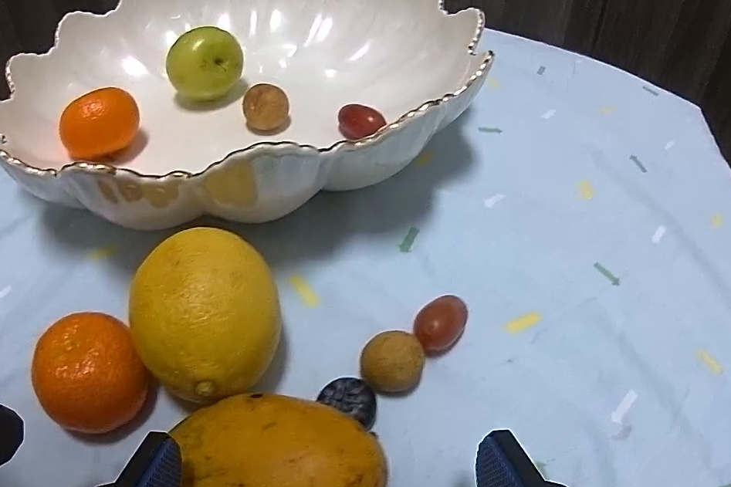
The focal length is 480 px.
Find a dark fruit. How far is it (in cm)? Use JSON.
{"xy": [349, 396], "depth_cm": 15.9}
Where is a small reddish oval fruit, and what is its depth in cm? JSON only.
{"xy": [438, 326], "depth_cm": 17.0}
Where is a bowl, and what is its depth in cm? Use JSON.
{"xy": [340, 37], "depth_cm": 30.2}
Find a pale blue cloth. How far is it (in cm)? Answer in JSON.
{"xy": [666, 392], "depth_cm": 16.1}
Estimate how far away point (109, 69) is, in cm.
28.1
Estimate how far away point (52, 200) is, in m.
0.188
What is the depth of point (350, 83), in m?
0.286
